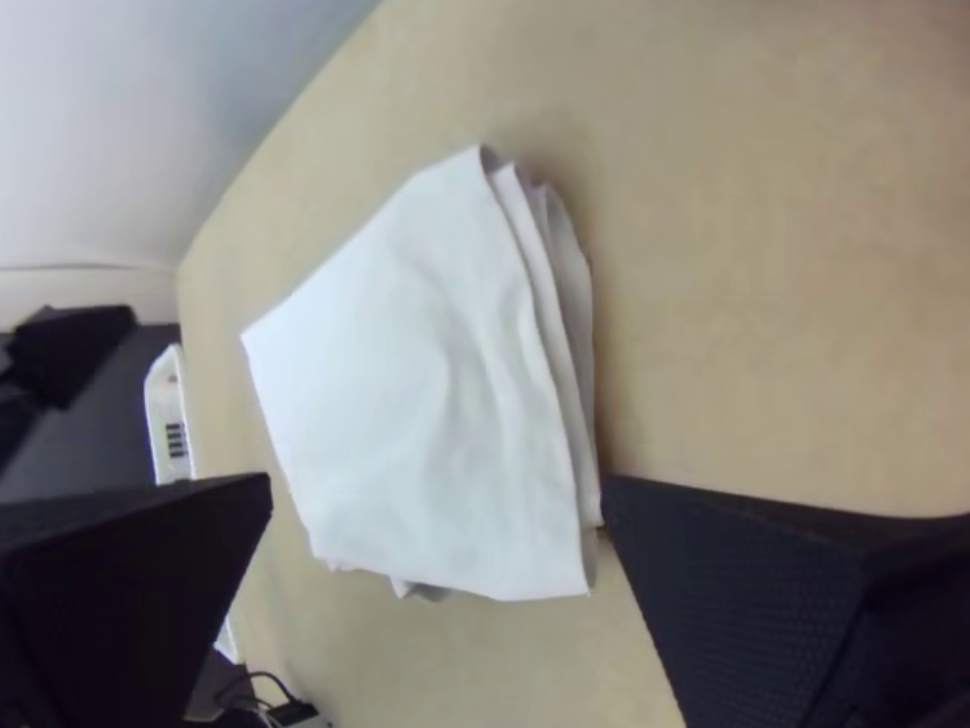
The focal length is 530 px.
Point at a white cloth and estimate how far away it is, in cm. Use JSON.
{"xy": [421, 353], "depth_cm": 26.5}
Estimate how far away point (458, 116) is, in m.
0.30
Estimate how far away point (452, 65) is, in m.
0.30
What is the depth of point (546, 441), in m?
0.23
